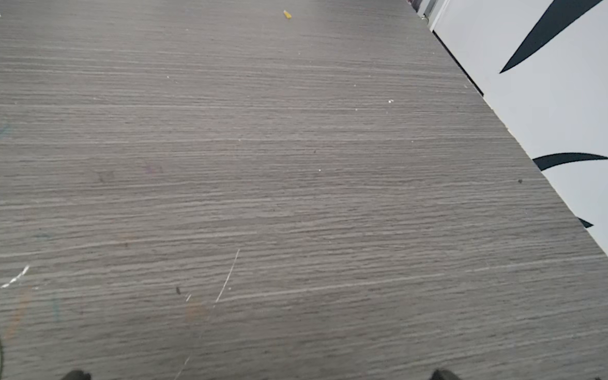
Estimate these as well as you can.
Which one is less deep in the scene, the spot at x=330, y=298 or the spot at x=315, y=377?
The spot at x=315, y=377.
Out of the spot at x=446, y=39 and the spot at x=30, y=294, which one is the farther away?
The spot at x=446, y=39.
Estimate the camera's range to the spot at x=344, y=274. [centimetres]
18.5 cm.
Kindly provide the distance between the spot at x=315, y=377 and the spot at x=446, y=39. [centimetres]
44.9 cm.
From this vantage point, how far off is the spot at x=61, y=239 (centimetres)?
15.3 cm.
Report the point-to-point distance between the spot at x=330, y=298 and the spot at x=572, y=364. [centimetres]
12.5 cm.
